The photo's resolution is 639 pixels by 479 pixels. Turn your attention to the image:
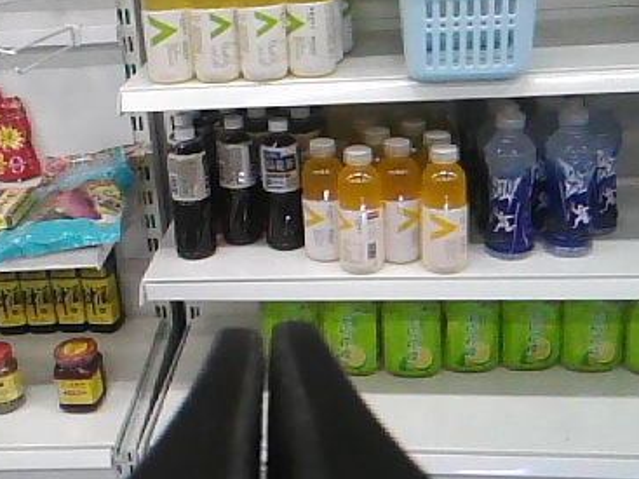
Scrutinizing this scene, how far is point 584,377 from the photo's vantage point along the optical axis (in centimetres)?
146.7

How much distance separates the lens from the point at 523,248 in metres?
1.293

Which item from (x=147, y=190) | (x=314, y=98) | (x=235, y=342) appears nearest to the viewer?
(x=235, y=342)

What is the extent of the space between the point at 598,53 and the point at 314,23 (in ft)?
1.306

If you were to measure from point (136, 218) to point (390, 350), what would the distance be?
501 millimetres

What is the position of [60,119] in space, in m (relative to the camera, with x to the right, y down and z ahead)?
(-0.476, -0.219, 1.538)

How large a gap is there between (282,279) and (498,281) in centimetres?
30.8

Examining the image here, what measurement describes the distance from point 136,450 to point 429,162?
0.626 m

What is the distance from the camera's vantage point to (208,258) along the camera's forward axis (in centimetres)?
134.5

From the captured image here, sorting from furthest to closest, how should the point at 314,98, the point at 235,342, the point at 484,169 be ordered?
the point at 484,169, the point at 314,98, the point at 235,342

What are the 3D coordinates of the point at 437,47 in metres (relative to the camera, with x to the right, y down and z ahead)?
(0.149, -0.241, 1.081)

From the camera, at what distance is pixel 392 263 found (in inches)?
50.92

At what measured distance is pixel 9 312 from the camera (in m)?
1.632

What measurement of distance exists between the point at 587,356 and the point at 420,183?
17.88 inches

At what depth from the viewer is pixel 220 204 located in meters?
1.375

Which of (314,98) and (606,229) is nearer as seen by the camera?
(314,98)

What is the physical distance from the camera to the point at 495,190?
1268 mm

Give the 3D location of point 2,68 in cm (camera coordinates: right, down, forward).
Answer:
(-56.9, -30.5, 149.2)

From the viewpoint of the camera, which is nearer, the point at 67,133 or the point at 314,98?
the point at 314,98

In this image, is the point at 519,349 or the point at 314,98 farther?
the point at 519,349

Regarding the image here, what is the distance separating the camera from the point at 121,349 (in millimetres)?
1591

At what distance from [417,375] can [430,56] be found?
60.1 cm

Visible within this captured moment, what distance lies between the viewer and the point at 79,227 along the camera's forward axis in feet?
4.084
